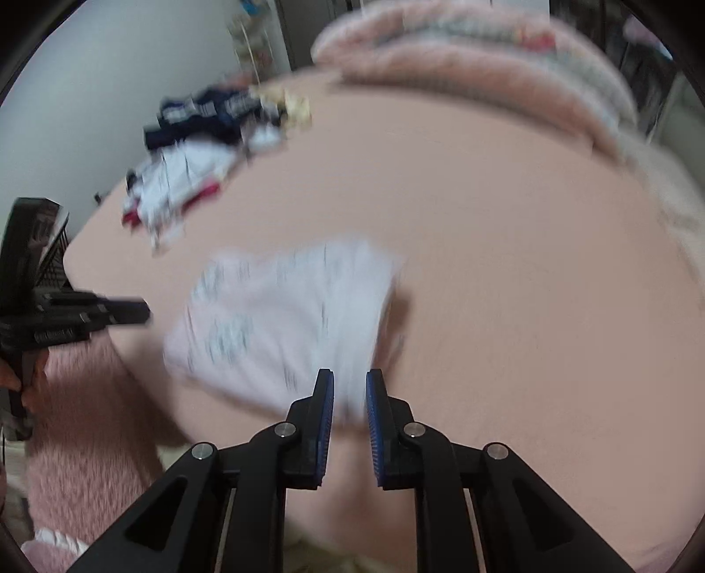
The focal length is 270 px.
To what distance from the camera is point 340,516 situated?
14.5cm

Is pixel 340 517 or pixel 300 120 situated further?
pixel 300 120

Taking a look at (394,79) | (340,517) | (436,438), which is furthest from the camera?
(394,79)

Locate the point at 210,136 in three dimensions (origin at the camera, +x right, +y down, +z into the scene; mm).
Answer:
(-258, -316, 381)

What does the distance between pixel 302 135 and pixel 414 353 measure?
450mm

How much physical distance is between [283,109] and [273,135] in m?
0.083

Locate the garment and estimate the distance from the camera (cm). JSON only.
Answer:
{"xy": [282, 318], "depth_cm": 17.3}

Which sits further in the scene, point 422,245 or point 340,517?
point 422,245

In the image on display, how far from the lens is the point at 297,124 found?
1.527 feet

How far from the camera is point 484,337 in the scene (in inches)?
7.69

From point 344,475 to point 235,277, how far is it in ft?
0.556

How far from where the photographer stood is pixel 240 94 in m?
0.382

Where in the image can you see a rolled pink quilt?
(463,57)

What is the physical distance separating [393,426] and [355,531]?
131 mm

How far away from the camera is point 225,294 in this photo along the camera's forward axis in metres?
0.197

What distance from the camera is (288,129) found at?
456 millimetres

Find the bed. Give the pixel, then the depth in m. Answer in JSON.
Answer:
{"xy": [529, 265], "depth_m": 0.222}

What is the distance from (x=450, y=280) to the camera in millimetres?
227

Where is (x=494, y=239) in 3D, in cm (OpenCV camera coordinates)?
(14.8, -6.9, 24.5)

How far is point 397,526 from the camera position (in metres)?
0.134
